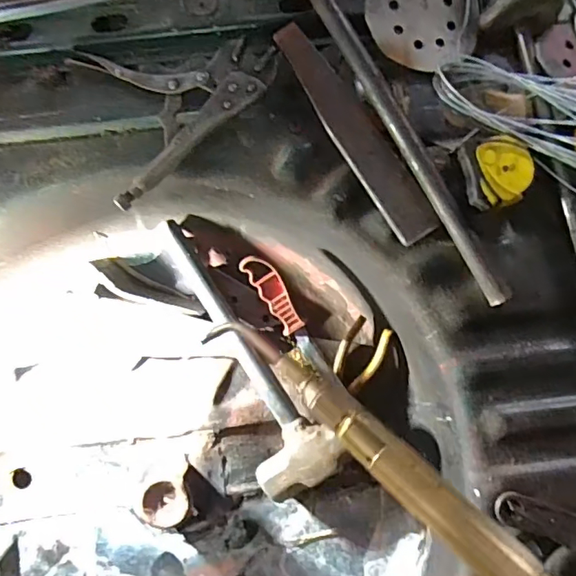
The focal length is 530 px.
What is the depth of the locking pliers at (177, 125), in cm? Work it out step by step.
Edges: (65, 60), (278, 60)
True size across the view ≈ 21.3 cm
Size in the image = 278 − 65 = 213 px
Depth = focal length × true size / size in the image = 530 × 21.3 / 213 = 53.0 cm
